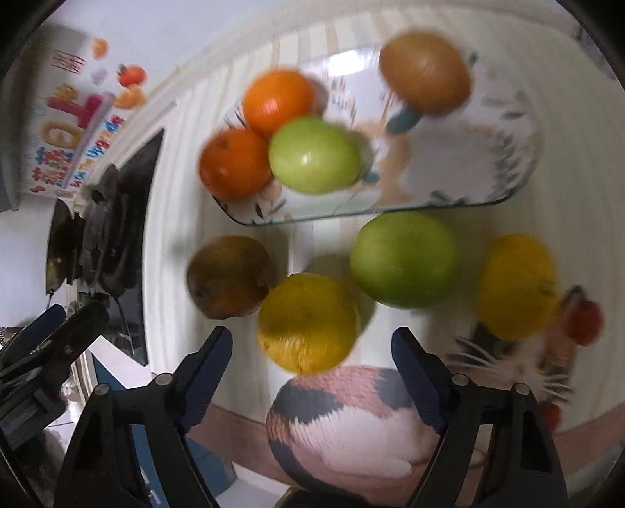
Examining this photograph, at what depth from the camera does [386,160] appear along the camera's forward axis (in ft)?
0.507

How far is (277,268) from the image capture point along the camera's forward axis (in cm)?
19.6

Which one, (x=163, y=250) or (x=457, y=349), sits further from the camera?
(x=163, y=250)

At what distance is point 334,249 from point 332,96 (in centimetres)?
13.8

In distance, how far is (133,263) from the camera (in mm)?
310

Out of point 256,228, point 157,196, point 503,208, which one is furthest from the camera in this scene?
point 157,196

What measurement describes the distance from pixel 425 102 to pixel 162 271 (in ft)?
1.080

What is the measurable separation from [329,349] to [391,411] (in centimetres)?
8.5

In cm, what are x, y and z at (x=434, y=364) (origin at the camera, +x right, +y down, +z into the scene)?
(4.5, 3.6, 7.4)

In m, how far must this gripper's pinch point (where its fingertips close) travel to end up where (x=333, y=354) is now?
0.017

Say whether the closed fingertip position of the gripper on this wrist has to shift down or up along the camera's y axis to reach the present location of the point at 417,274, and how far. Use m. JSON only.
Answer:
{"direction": "up", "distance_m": 0.033}

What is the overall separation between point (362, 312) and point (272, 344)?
70mm

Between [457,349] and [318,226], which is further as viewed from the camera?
[318,226]

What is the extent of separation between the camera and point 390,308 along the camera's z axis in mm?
156

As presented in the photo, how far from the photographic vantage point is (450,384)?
0.207 ft

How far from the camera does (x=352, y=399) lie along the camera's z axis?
161mm

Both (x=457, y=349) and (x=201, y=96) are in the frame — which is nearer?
(x=457, y=349)

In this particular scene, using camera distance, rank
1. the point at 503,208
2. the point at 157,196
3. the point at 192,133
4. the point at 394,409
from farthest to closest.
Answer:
the point at 157,196 > the point at 192,133 > the point at 394,409 > the point at 503,208

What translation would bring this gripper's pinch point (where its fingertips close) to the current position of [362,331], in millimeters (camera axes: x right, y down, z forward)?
(35, 10, 34)

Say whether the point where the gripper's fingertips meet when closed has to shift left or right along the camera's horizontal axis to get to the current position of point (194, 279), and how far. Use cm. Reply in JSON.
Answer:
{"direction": "left", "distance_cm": 7.9}

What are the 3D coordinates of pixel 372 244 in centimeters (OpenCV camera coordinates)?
(3.0, -1.1, 11.5)

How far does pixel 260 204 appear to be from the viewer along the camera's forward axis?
0.624 feet

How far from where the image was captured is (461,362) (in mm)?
131

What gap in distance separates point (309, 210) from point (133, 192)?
0.378m

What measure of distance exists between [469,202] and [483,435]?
0.170 m

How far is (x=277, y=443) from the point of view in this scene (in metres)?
0.186

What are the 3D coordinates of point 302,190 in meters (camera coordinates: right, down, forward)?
(-0.005, -0.047, 0.147)
